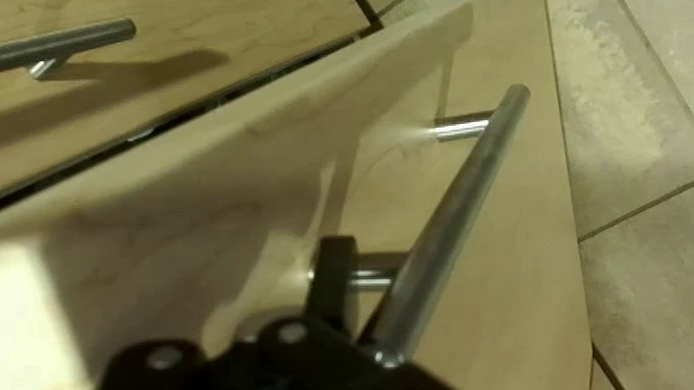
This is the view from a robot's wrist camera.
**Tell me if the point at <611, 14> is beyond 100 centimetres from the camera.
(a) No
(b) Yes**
(a)

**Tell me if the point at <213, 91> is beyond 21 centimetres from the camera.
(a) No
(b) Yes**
(b)

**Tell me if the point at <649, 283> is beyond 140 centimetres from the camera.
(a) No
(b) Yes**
(a)

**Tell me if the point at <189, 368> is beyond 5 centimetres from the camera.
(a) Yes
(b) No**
(a)

